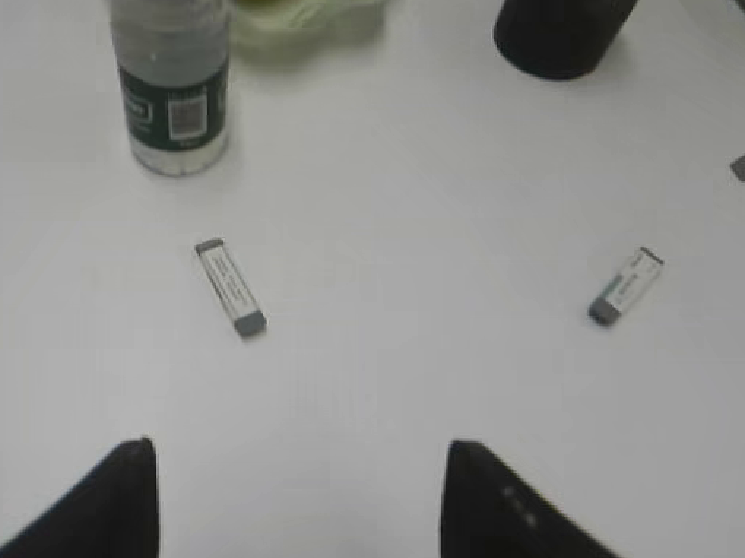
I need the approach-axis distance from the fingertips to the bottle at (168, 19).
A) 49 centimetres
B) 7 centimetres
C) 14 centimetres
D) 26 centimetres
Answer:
D
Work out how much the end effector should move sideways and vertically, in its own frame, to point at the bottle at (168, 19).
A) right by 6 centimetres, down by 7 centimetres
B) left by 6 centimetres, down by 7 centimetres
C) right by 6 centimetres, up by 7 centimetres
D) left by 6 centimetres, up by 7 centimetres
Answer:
D
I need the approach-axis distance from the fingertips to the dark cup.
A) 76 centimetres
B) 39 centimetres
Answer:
B
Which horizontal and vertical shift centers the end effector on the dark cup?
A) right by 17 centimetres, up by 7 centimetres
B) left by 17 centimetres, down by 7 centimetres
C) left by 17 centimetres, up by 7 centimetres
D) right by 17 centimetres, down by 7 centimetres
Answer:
A
